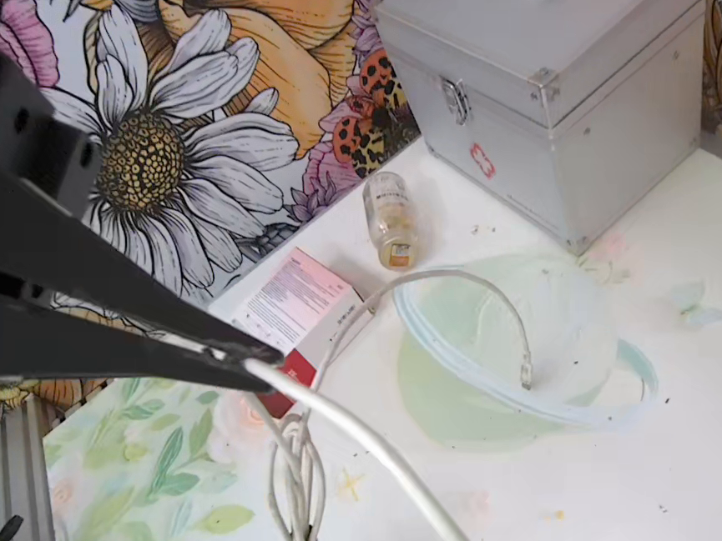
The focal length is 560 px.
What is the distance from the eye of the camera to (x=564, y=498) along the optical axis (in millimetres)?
365

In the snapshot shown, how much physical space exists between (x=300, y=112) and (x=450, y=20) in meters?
0.255

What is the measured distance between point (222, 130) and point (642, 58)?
1.450 feet

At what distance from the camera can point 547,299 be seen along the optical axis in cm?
47.8

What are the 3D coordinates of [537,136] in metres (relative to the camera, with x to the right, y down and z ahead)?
(0.137, -0.094, 0.430)

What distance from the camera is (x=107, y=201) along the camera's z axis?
2.196 ft

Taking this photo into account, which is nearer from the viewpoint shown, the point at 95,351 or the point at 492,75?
the point at 95,351

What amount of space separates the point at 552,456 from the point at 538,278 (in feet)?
0.543

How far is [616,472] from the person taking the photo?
14.12 inches

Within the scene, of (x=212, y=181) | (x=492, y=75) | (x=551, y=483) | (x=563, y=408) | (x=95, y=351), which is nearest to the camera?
(x=95, y=351)

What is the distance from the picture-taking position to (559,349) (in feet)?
1.450

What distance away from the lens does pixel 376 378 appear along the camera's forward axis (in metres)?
0.514

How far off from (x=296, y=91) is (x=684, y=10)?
41.3cm

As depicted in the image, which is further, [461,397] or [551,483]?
[461,397]

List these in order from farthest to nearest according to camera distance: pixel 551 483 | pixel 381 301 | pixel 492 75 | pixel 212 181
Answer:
pixel 212 181 → pixel 381 301 → pixel 492 75 → pixel 551 483

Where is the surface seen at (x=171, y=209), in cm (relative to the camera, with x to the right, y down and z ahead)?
(-20.2, -5.5, 69.7)

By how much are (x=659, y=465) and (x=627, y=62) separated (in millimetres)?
275

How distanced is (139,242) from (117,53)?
7.13 inches

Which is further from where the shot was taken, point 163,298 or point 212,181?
point 212,181

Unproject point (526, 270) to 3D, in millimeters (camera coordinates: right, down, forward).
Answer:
(155, 1, 509)

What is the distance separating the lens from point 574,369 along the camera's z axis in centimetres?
42.4

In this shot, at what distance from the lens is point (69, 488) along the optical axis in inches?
24.16

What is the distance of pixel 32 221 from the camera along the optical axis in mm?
153
